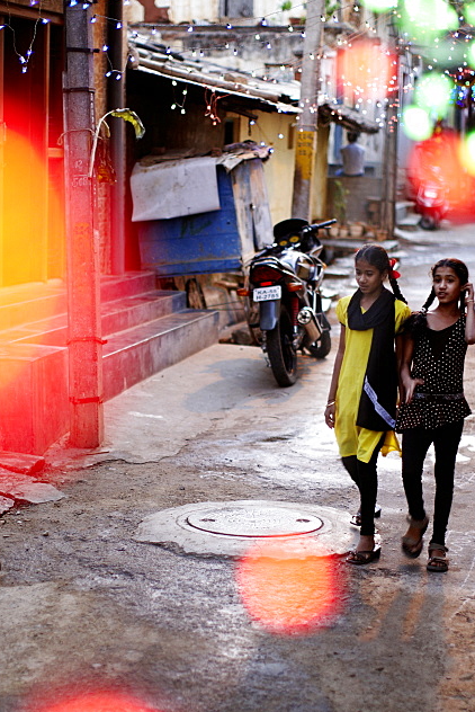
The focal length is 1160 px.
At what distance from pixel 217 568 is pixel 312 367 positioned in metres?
6.44

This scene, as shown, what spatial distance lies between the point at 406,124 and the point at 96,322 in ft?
115

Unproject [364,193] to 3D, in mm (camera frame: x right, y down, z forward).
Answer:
(3587, -4604, 33168)

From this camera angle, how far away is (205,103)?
52.1ft

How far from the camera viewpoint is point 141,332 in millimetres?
11787

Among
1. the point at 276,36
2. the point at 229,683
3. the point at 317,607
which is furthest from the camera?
the point at 276,36

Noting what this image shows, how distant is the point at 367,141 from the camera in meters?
37.9

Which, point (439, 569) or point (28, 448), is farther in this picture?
point (28, 448)

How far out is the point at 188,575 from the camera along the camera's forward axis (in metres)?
6.09

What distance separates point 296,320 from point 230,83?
571 cm

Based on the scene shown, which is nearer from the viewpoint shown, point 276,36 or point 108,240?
point 108,240

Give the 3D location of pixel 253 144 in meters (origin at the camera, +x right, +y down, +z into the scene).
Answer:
(0.21, -2.71, 15.04)

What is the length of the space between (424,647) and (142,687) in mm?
1333

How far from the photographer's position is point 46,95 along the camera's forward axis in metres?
12.0

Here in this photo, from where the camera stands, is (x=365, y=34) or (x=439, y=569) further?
(x=365, y=34)

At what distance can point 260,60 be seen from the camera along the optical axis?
98.2 feet

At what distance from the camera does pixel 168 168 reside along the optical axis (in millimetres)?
14348

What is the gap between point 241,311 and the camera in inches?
601

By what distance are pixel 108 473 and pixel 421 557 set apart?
2.53m

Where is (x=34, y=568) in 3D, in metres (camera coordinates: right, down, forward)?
(-1.09, 1.14, 6.19)

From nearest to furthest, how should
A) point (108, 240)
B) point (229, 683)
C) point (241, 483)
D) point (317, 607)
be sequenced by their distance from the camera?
point (229, 683) < point (317, 607) < point (241, 483) < point (108, 240)

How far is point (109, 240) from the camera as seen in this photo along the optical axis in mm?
13337

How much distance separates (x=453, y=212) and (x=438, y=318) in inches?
1447
